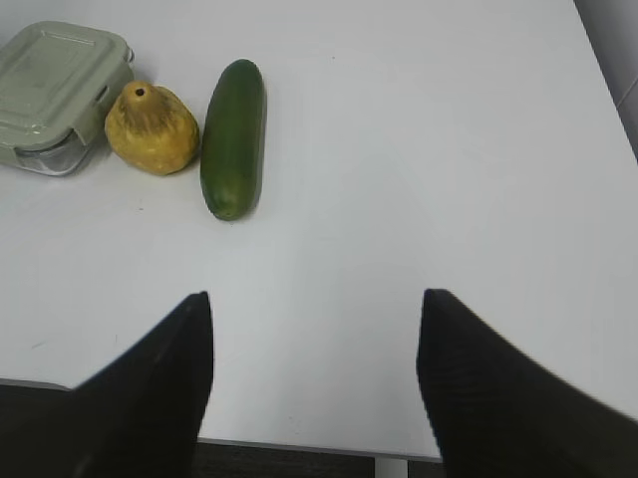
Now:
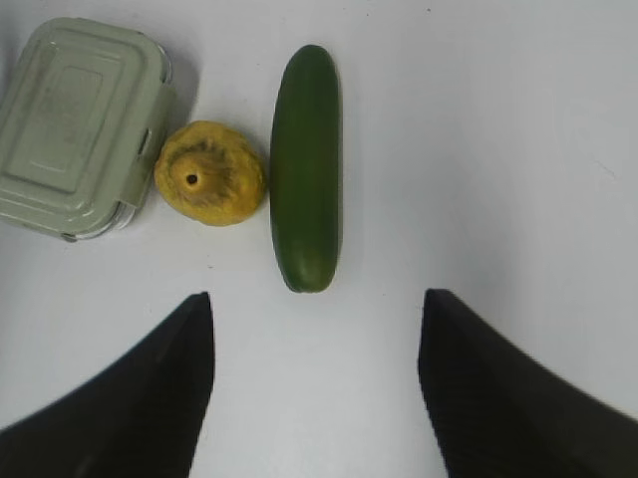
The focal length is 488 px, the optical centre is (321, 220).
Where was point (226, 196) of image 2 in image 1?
[165, 125]
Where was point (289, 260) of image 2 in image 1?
[214, 183]
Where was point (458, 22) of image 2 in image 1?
[354, 64]
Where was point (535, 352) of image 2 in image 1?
[422, 270]
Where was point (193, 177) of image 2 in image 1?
[141, 91]
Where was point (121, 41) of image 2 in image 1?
[95, 34]
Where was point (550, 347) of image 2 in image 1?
[434, 266]
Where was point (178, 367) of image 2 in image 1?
on the gripper
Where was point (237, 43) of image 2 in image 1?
[187, 67]
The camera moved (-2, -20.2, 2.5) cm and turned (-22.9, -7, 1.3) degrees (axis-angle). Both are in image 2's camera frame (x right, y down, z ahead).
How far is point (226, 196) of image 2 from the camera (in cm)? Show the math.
Same point in image 1: (165, 125)
Lens distortion: small
With the camera's turn undone = (165, 125) rotated by (22.9, 7, -1.3) degrees = (203, -96)
Parallax in y = -96 - 196 = -292 px
Pixels from centre = -96 - 220 = -316 px
Depth = (focal length * move down - pixels from centre * move ahead) / parallax = (488 * (-20.2) - (-316) * 2.5) / (-292) = (-9857.6 - (-790)) / (-292) = -9067.6 / (-292) = 31.1 cm
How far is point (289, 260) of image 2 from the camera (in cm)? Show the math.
Same point in image 1: (214, 183)
Lens distortion: small
With the camera's turn undone = (214, 183) rotated by (22.9, 7, -1.3) degrees = (264, -26)
Parallax in y = -26 - 260 = -286 px
Pixels from centre = -26 - 220 = -246 px
Depth = (focal length * move down - pixels from centre * move ahead) / parallax = (488 * (-20.2) - (-246) * 2.5) / (-286) = (-9857.6 - (-615)) / (-286) = -9242.6 / (-286) = 32.3 cm
